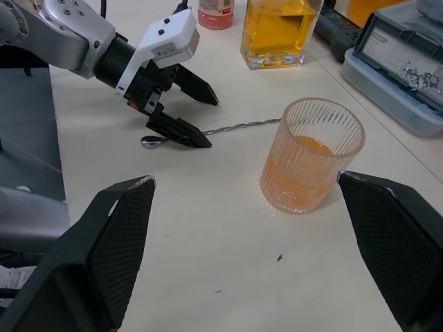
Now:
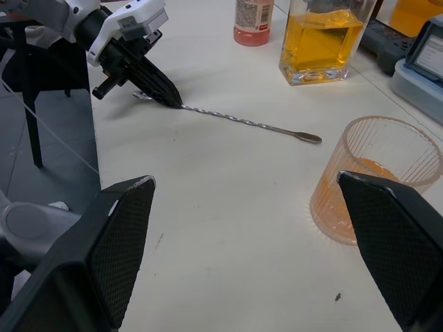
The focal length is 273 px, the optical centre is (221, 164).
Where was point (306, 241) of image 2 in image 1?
[256, 211]
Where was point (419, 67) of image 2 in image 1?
[365, 56]
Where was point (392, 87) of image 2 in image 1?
[342, 74]
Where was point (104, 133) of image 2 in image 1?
[64, 111]
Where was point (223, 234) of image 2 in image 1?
[179, 206]
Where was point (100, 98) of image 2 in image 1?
moved
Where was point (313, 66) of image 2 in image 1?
[272, 51]
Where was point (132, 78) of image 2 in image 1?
moved
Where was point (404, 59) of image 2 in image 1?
[353, 48]
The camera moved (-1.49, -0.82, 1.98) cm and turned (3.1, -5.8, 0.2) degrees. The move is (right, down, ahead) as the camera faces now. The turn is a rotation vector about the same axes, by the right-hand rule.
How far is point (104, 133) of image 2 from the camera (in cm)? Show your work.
Match in image 1: (64, 111)
Lens distortion: small
Corrected for the turn = (64, 111) rotated by (-3.1, 5.8, -0.2) degrees = (100, 129)
Disparity in x = 100 − 104 = -4 px, too small to triangulate
Depth by eye ≈ 31.3 cm
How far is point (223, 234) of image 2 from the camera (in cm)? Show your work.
Match in image 1: (179, 206)
Lens distortion: small
Corrected for the turn = (179, 206) rotated by (-3.1, 5.8, -0.2) degrees = (207, 221)
Disparity in x = 207 − 223 = -16 px
Pixels from centre = 207 − 221 = -14 px
Depth = (focal length × move right − pixels from centre × move ahead) ÷ disparity = (273 × (-1.49) − (-14) × 1.98) ÷ (-16) = (-406.77 − (-27.72)) ÷ (-16) = -379.05 ÷ (-16) = 23.7 cm
